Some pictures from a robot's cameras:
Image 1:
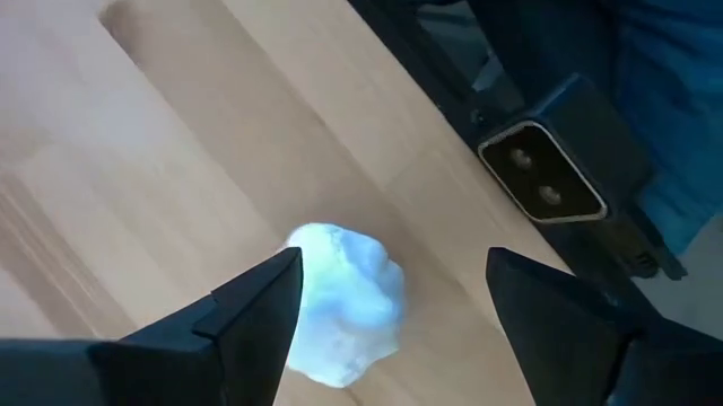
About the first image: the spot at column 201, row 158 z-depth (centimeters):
16
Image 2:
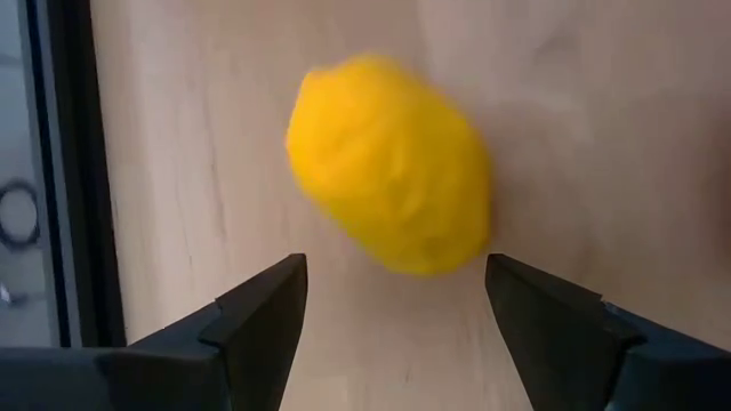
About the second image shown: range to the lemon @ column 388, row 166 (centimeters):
9
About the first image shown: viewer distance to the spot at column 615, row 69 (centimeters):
18
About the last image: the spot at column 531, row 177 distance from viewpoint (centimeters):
12
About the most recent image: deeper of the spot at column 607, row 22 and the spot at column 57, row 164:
spot at column 57, row 164
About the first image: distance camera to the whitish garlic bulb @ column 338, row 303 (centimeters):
12
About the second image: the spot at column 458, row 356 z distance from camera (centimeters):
12
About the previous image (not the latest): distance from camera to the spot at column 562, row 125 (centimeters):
12
